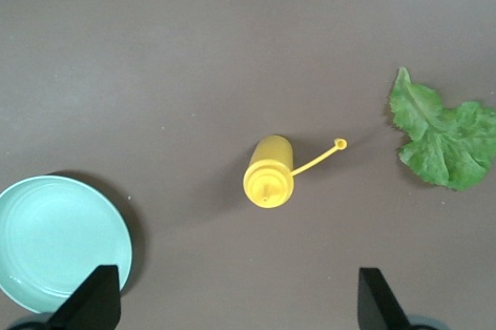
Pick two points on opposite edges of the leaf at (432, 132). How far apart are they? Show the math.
Physical size ≈ 13.6 cm
Endpoints: (394, 115), (492, 160)
Size in pixels = sqrt((492 - 394)^2 + (160 - 115)^2) = 108 px
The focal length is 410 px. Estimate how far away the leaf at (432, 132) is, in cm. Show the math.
Distance = focal length * physical size / size in pixels = 410 * 13.6 / 108 = 51.6 cm
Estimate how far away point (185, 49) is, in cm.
50.3
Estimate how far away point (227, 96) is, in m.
0.510
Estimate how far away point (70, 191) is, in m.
0.526
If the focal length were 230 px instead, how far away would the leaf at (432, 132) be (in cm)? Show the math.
Distance = focal length * physical size / size in pixels = 230 * 13.6 / 108 = 29.0 cm
